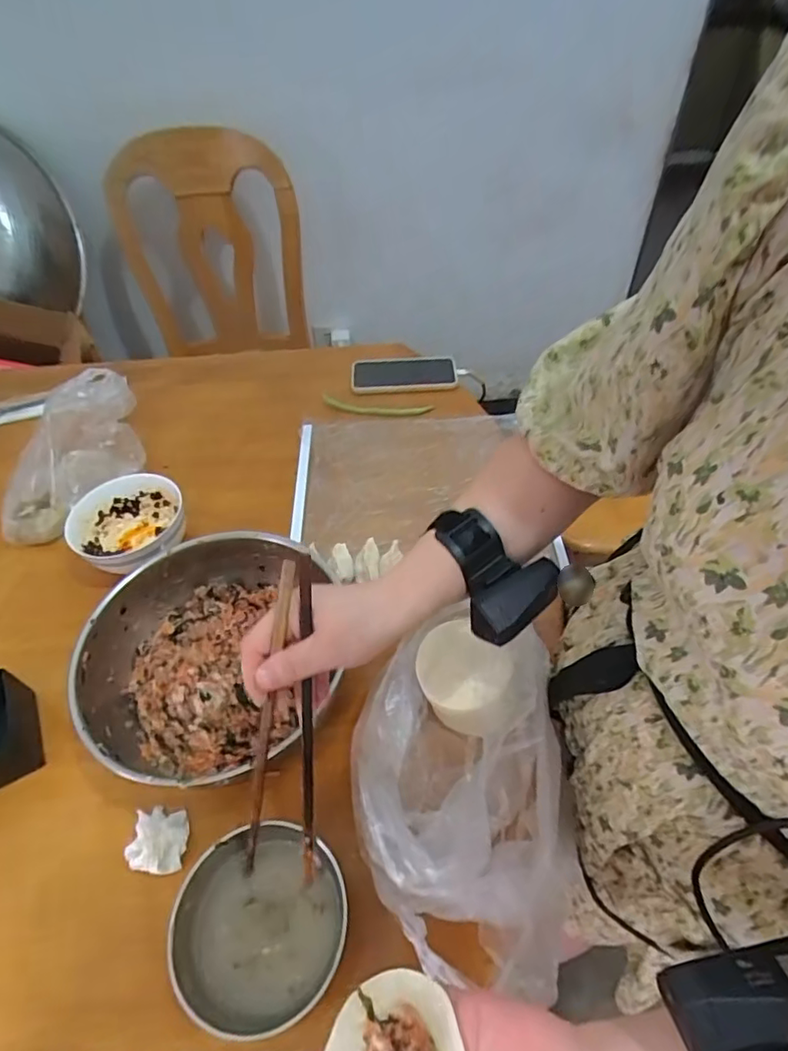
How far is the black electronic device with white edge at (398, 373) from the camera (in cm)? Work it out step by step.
Opposite edges: (351, 377), (457, 373)
Actual size ≈ 16.9 cm
Size in pixels = √((457 − 351)² + (377 − 373)²) = 106 px
Focal length ≈ 550 px
Depth = focal length × actual size / size in pixels = 550 × 16.9 / 106 = 87.7 cm
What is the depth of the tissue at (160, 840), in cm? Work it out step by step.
Opposite edges: (156, 806), (156, 876)
Actual size ≈ 5.5 cm
Size in pixels = 876 − 806 = 70 px
Depth = focal length × actual size / size in pixels = 550 × 5.5 / 70 = 43.2 cm
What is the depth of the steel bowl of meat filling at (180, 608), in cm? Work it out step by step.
Opposite edges: (184, 543), (182, 787)
Actual size ≈ 22.6 cm
Size in pixels = √((184 − 182)² + (787 − 543)²) = 244 px
Depth = focal length × actual size / size in pixels = 550 × 22.6 / 244 = 50.9 cm
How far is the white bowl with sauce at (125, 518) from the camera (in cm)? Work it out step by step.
Opposite edges: (63, 527), (185, 527)
Actual size ≈ 14.1 cm
Size in pixels = 185 − 63 = 122 px
Depth = focal length × actual size / size in pixels = 550 × 14.1 / 122 = 63.6 cm
